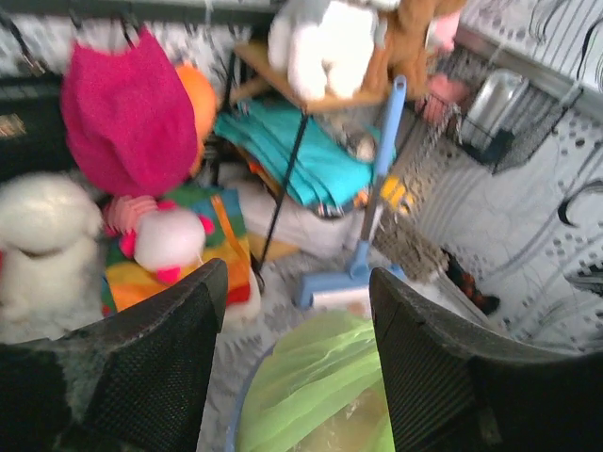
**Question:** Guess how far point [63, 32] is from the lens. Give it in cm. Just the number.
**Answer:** 50

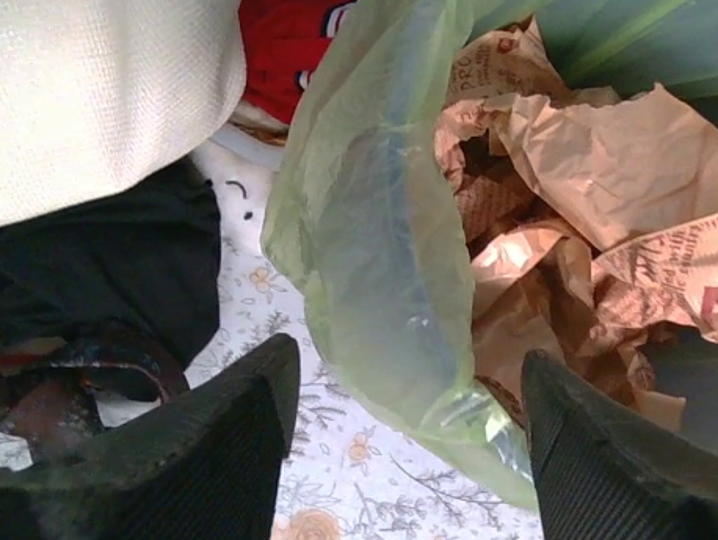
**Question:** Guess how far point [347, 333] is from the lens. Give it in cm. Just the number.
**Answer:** 19

